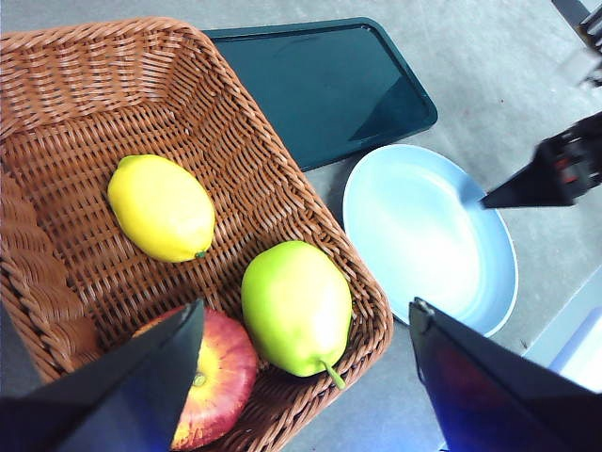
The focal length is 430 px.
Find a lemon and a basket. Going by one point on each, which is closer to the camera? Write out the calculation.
Lemon: pixel (162, 208), depth ≈ 26.4 cm
Basket: pixel (245, 141), depth ≈ 33.1 cm
Compare the depths: 26.4 < 33.1
Closer to the camera: lemon
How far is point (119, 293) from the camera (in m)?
0.279
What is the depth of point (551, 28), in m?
0.795
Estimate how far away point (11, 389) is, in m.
0.246
